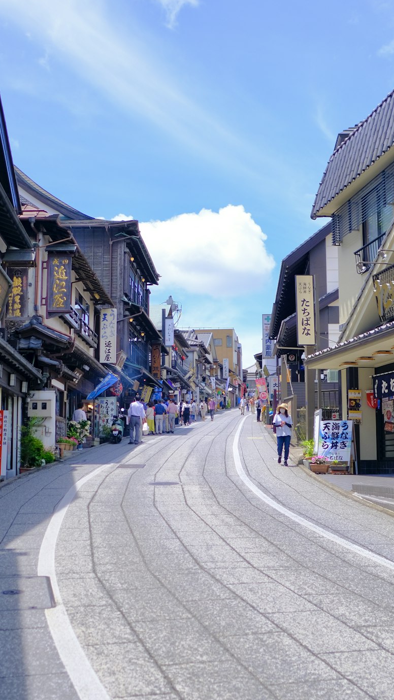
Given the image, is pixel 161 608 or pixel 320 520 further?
pixel 320 520

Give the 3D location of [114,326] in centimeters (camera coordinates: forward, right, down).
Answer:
(3576, -425, -122)

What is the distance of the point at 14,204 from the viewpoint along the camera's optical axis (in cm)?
1978

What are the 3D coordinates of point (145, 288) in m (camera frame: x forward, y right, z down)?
(51.25, -3.76, -4.55)

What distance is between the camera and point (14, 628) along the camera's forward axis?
5.28m

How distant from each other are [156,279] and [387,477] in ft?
122

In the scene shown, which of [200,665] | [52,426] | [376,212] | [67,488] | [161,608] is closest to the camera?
[200,665]

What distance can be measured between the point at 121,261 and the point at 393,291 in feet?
87.5

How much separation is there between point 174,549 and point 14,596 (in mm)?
2589

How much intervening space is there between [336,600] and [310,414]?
20008 mm

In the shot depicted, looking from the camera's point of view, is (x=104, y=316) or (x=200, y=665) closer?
(x=200, y=665)

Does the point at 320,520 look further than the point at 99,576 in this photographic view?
Yes

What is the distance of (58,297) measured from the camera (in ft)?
75.0

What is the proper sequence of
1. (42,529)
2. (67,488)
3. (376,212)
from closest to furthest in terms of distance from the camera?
1. (42,529)
2. (67,488)
3. (376,212)

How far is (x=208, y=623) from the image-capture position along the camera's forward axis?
5409mm

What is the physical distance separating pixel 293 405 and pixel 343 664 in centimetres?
2558

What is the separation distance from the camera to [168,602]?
19.7 ft

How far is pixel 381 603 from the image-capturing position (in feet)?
19.9

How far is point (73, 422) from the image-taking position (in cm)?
2694

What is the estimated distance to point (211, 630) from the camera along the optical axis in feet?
17.1

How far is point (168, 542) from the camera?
878 centimetres

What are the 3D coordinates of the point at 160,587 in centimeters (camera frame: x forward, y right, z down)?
(654, -34, 226)

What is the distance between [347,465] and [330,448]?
24.1 inches
